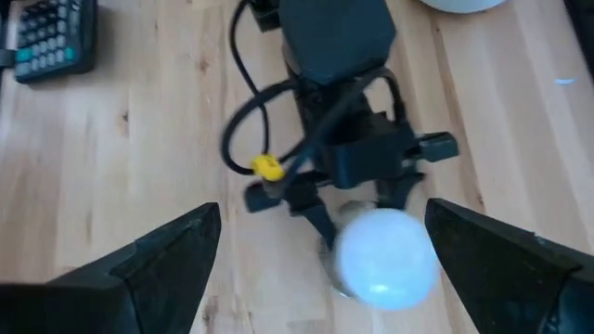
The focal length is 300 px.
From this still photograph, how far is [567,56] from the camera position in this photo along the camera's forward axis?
32.9 cm

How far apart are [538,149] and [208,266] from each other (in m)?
0.361

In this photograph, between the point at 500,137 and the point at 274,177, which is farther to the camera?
the point at 500,137

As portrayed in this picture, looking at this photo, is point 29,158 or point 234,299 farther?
point 29,158

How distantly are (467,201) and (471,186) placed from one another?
17 mm

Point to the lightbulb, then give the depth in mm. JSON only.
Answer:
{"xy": [385, 258], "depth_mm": 171}

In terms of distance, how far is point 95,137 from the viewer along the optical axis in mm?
380

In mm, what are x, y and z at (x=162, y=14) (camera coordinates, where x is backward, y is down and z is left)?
(-409, -209, 180)

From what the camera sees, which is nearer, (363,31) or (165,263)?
(165,263)

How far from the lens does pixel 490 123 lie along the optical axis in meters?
0.325

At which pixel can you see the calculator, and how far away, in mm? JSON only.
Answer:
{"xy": [51, 37], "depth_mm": 391}

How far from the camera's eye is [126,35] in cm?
40.8

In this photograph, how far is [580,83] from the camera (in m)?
0.322

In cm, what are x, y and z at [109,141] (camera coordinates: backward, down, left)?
(-37.7, -3.2, 23.3)

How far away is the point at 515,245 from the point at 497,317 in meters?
0.021

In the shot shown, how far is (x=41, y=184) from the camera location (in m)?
0.375

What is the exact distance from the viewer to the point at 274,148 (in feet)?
1.147

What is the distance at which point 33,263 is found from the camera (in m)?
0.354

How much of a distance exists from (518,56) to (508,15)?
5.3cm
